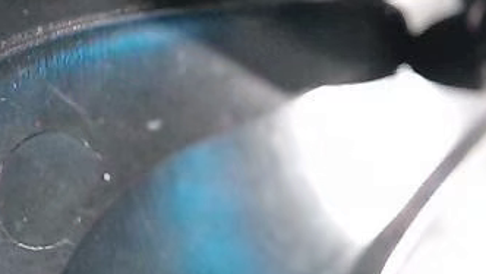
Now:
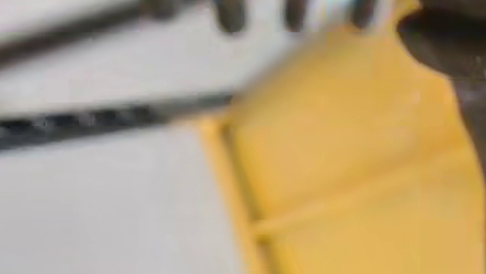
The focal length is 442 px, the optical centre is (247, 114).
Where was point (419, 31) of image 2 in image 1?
on the gripper
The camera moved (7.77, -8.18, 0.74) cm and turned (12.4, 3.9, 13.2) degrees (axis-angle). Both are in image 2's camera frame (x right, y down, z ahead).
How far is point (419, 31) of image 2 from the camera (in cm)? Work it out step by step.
Match in image 1: it moves with the camera, so can't triangulate
Depth by eye ≈ 7.8 cm
